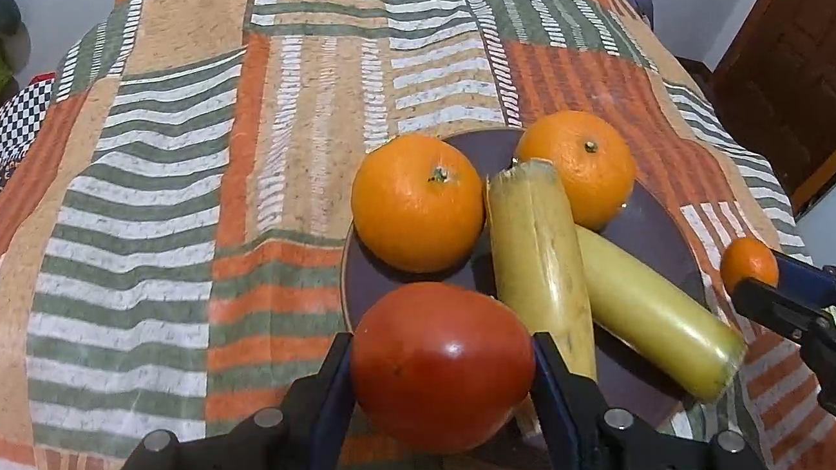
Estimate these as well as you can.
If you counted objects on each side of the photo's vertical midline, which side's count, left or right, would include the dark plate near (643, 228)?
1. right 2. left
1
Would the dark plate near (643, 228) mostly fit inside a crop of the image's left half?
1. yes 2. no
2
